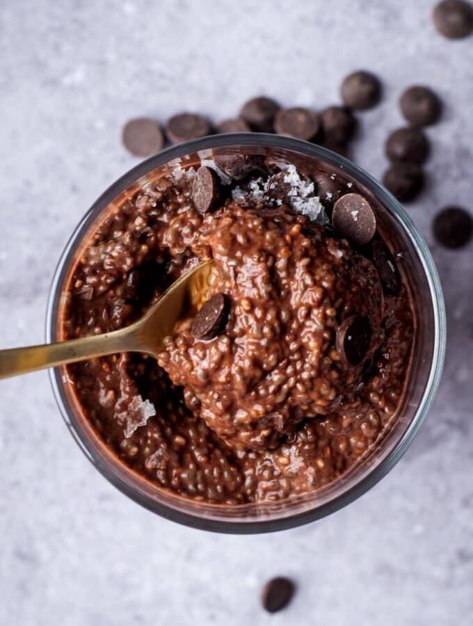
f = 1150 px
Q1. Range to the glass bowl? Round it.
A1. Somewhere near 0.27 m.

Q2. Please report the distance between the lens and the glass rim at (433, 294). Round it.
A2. Approximately 0.27 m.

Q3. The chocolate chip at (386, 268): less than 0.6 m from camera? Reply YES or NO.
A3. YES

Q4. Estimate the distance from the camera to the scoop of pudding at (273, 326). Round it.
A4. The depth is 0.24 m.

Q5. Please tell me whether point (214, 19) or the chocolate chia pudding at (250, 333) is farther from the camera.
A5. Point (214, 19) lies farther out.

